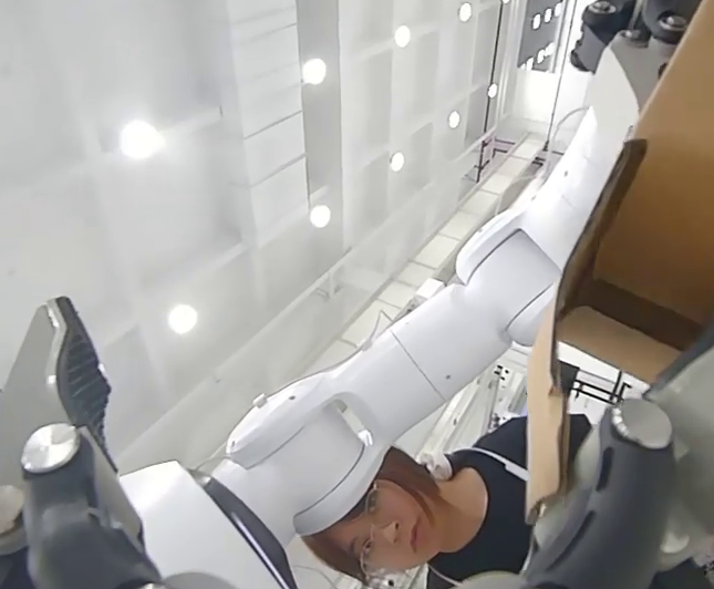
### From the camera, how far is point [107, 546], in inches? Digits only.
3

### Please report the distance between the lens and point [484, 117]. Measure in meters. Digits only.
7.63

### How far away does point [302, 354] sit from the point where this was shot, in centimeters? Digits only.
616

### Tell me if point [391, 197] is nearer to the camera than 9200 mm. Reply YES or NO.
YES

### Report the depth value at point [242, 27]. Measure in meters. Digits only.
4.14

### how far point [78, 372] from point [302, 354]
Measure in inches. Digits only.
241

